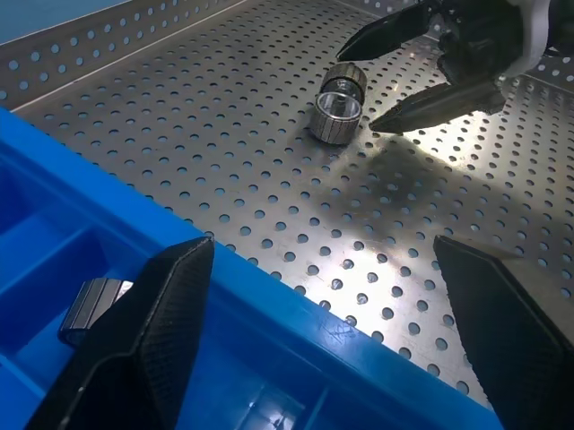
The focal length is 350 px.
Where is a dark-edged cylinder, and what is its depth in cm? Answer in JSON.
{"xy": [94, 304], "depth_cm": 12.3}
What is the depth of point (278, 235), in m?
0.203
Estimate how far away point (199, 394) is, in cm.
13.6
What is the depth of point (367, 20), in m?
0.410
